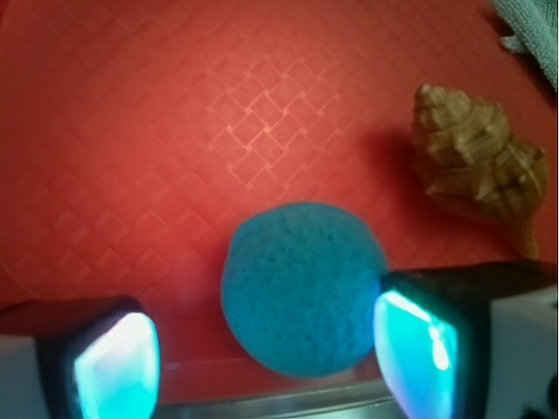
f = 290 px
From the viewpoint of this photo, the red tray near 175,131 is 9.1 cm away.
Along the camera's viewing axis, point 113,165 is 8.9 cm out.
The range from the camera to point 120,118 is 8.9 cm.
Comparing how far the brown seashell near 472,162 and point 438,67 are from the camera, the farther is point 438,67.
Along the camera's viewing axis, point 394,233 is 10.1 cm out.
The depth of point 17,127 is 8.5 cm.
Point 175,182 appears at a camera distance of 9.2 cm.
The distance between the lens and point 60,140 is 8.7 cm.
